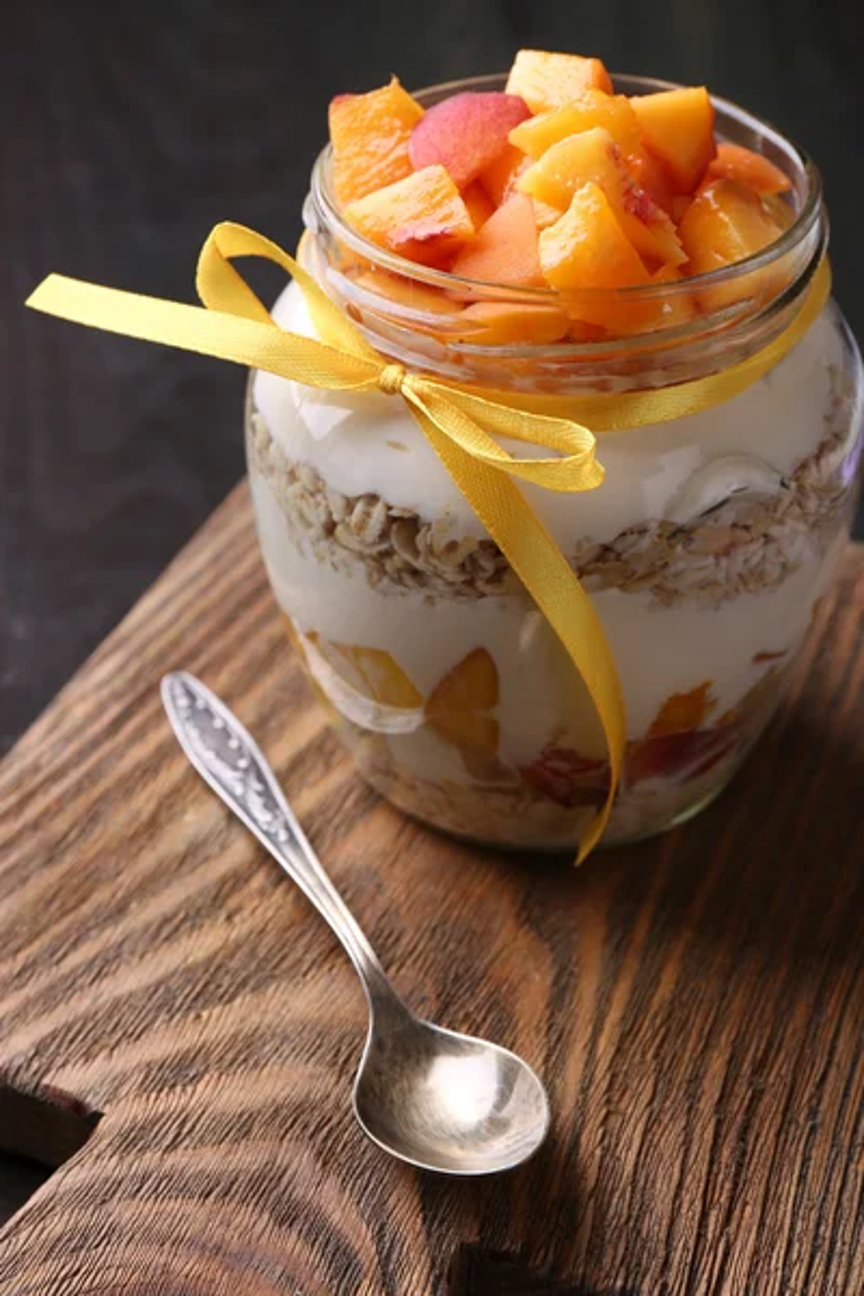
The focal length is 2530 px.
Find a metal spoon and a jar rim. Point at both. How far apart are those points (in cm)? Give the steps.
Metal spoon: pixel (400, 1048), depth ≈ 38.1 cm
Jar rim: pixel (597, 294), depth ≈ 34.7 cm
Offset in the image plane ≈ 11.2 cm
Depth offset = 38.1 - 34.7 = 3.4 cm
Total distance = √(offset in the image plane² + depth offset²) = √(11.2² + 3.4²) = 11.7 cm
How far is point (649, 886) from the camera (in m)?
0.413
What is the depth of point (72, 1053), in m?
0.381
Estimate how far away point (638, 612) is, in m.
0.366
